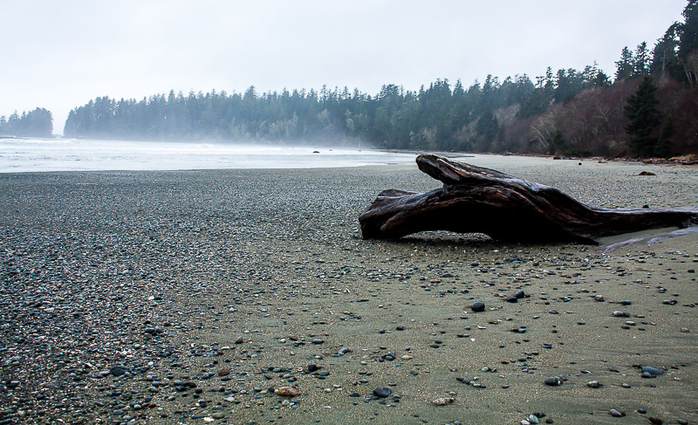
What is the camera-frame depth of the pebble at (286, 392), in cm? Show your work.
Opposite edges: (274, 390), (298, 393)
Real size across the line of sight ≈ 15.8 cm
Apparent size = √((298 − 274)² + (393 − 390)²) = 24 px
Focal length ≈ 460 px
Depth = focal length × real size / apparent size = 460 × 15.8 / 24 = 302.8 cm
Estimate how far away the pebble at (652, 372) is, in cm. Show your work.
Opposite edges: (641, 371), (662, 371)
Real size across the line of sight ≈ 13.6 cm
Apparent size = 662 − 641 = 21 px
Depth = focal length × real size / apparent size = 460 × 13.6 / 21 = 297.9 cm
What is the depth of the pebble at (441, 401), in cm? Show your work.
Opposite edges: (431, 402), (454, 400)
Real size across the line of sight ≈ 14.0 cm
Apparent size = √((454 − 431)² + (402 − 400)²) = 23 px
Depth = focal length × real size / apparent size = 460 × 14.0 / 23 = 280.0 cm
